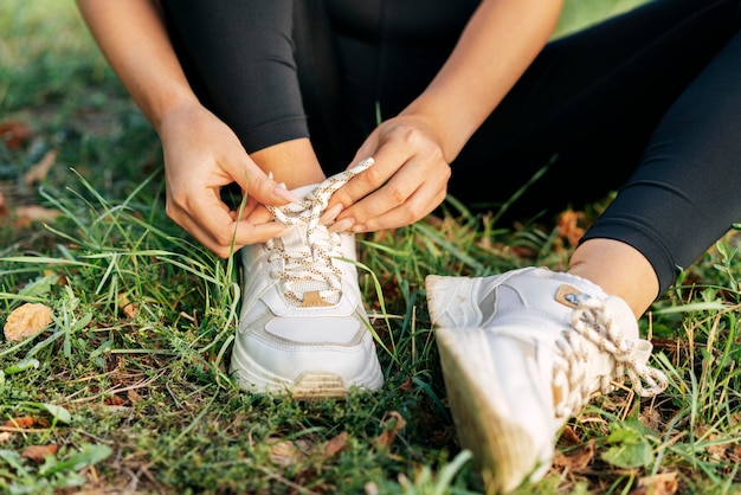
Query: what is distance of the white sneaker at pixel 304,308 to the camera
A rough figure will do.
Result: 794 mm
Query: Tell me the distance from the viewpoint to the sneaker sole at pixel 302,381. A rough figure will do.
Result: 754 mm
Query: What's the spatial distance between the white sneaker at pixel 304,308 and the spot at 46,338? A rough figure will do.
Result: 190 mm
Query: I want to know how far the spot at 450,4 is from the sneaker sole at pixel 302,381. A rough figure will do.
Result: 372 mm
Query: Report the depth value at the spot at 268,423. A rough figure will do.
Result: 747 mm
Query: Please give distance of the spot at 600,264 from the spot at 268,423. A rough figure will do.
Result: 246 mm
Query: i need the depth for the spot at 450,4
A rough figure will do.
Result: 958 mm
